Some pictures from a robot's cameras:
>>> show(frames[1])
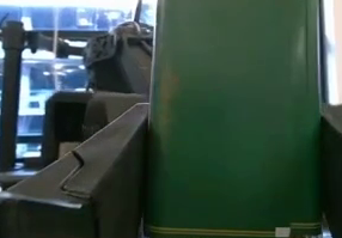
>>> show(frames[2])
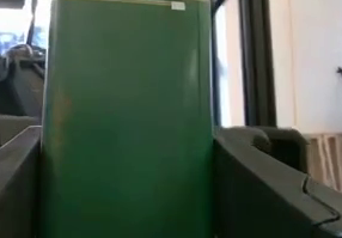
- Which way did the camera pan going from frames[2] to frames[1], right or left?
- left
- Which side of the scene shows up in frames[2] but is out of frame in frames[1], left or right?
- right
